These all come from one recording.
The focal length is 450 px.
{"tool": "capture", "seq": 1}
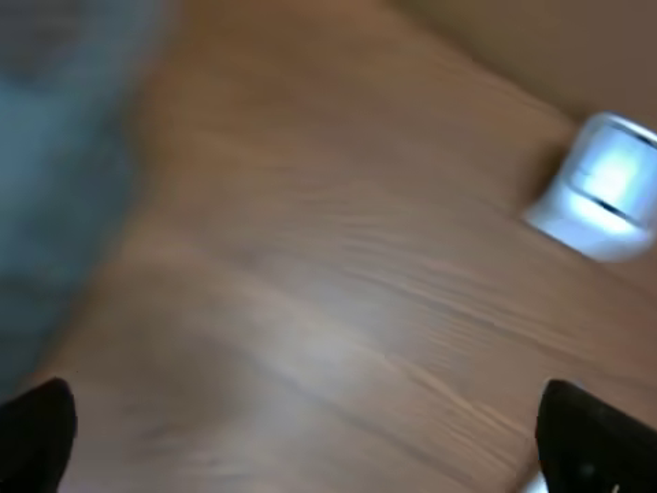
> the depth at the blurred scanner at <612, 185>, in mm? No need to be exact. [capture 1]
488 millimeters
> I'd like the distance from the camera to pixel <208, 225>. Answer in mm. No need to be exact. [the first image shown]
447 millimeters
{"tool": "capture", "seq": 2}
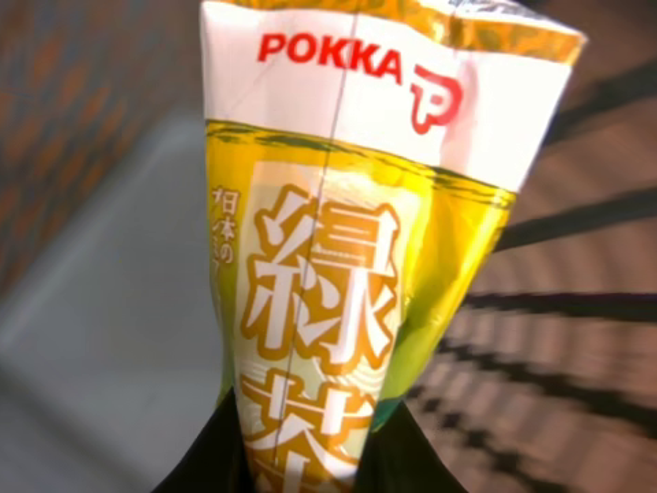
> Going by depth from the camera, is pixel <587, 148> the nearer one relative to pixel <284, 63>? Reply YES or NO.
NO
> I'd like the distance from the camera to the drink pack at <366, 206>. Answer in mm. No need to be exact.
62 millimeters
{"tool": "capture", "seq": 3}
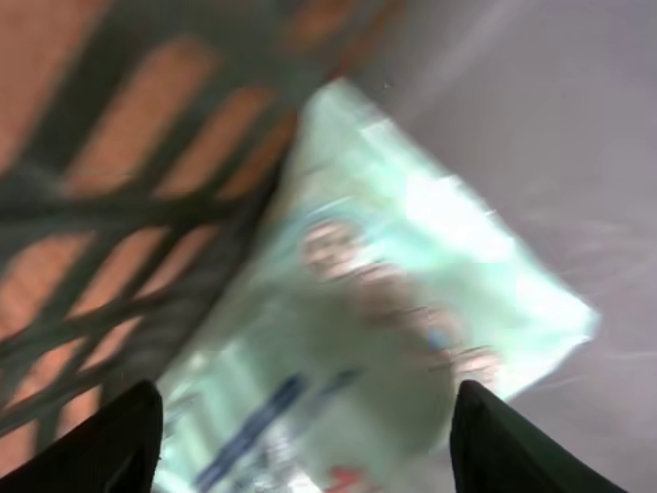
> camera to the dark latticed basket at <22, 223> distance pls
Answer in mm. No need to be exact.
58 millimeters
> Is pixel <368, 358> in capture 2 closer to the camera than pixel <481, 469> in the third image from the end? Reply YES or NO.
YES
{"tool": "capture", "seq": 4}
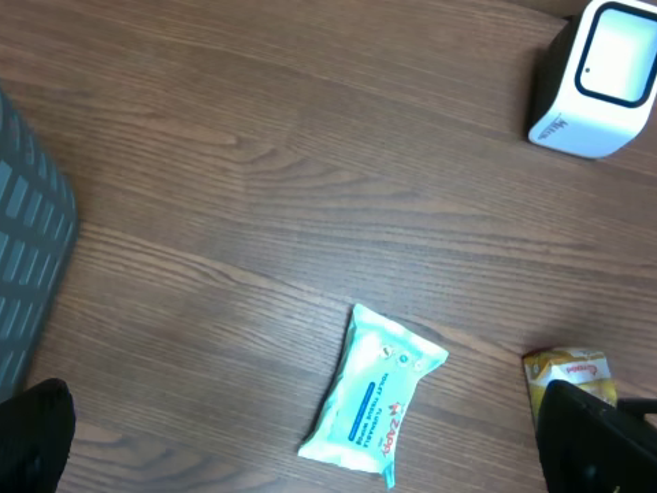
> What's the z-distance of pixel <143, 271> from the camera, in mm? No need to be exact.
385 millimeters
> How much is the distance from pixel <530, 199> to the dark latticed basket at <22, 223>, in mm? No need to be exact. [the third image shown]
114 millimeters
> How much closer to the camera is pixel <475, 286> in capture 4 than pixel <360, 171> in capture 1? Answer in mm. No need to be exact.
70 millimeters
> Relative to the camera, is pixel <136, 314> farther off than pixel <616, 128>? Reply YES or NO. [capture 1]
NO
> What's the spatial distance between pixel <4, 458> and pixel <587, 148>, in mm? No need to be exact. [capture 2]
474 millimeters
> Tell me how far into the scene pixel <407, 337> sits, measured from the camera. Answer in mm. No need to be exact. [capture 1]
473 millimeters
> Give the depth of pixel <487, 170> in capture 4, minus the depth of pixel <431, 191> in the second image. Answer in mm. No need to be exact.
393 millimeters
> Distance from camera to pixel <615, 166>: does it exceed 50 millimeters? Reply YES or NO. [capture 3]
YES
